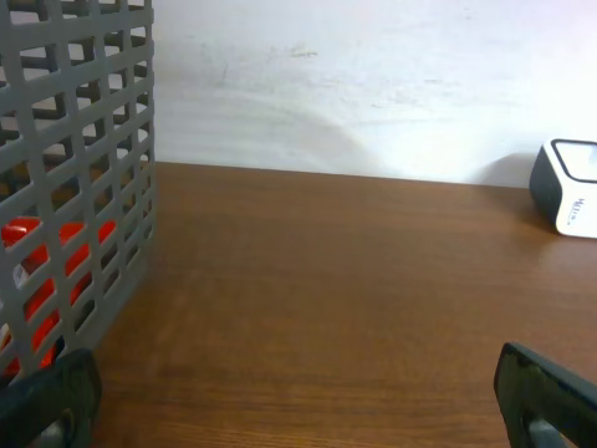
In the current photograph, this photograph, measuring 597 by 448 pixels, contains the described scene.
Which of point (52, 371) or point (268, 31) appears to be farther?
point (268, 31)

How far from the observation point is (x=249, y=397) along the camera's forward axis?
10.99 inches

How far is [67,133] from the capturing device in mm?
204

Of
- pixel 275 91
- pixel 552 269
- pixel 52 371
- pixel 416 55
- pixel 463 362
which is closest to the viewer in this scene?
pixel 52 371

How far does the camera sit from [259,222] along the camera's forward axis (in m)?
0.486

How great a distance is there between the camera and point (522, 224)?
51.6cm

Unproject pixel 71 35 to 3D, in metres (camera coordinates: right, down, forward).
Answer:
(-0.108, -0.090, 0.192)

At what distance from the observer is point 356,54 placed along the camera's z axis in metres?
0.548

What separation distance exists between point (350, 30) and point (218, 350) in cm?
43.7

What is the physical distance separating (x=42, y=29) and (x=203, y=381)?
9.15 inches

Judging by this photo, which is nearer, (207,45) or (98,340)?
(98,340)

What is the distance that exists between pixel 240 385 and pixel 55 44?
0.234 metres

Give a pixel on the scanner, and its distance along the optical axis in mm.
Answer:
(585, 188), 470 mm

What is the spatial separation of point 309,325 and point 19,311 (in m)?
0.213

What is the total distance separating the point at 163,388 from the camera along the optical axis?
282 millimetres

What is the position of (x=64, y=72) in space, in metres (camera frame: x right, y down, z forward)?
(-0.111, -0.072, 0.191)

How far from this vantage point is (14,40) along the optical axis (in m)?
0.156

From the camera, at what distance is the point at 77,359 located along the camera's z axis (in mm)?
87
